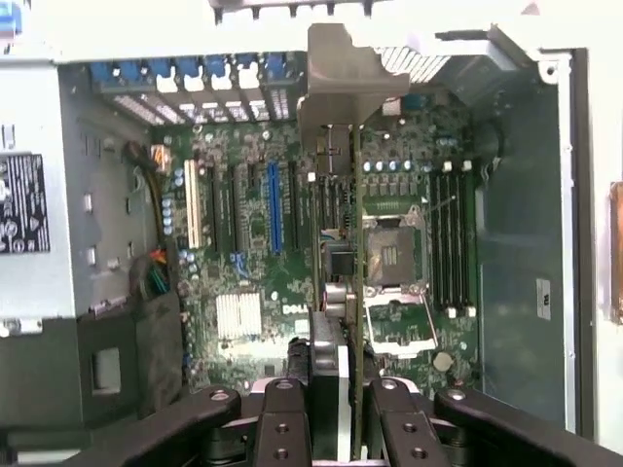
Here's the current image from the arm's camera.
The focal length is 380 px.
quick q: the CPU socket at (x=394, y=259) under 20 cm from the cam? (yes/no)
No.
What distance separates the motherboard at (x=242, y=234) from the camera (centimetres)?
I'd estimate 39.2 cm.
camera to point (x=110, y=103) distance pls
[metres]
0.304 m, roughly.
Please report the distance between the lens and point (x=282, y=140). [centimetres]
Close to 39.1 cm.
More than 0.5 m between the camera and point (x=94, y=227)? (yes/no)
No.
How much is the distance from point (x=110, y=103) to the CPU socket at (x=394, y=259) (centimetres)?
I'd say 29.3 cm.
